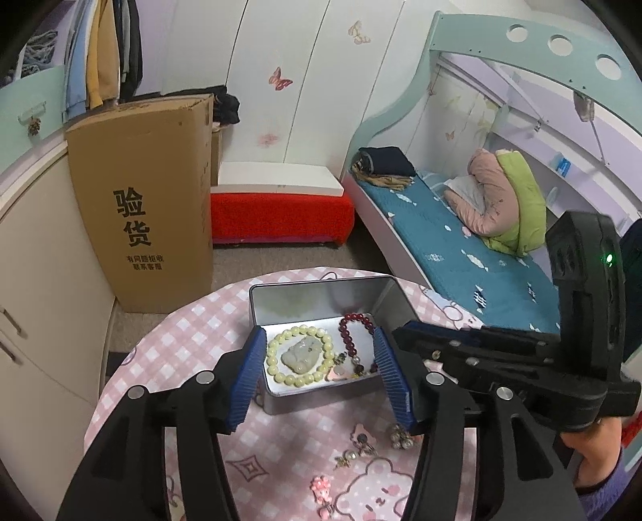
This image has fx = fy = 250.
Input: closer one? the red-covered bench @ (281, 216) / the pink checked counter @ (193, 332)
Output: pink checked counter
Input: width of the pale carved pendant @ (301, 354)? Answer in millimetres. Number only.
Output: 28
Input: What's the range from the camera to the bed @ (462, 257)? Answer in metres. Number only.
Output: 1.025
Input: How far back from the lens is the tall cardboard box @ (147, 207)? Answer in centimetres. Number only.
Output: 60.4
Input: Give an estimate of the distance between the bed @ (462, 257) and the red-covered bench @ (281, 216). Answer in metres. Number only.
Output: 0.900
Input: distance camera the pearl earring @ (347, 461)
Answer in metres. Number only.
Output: 0.167
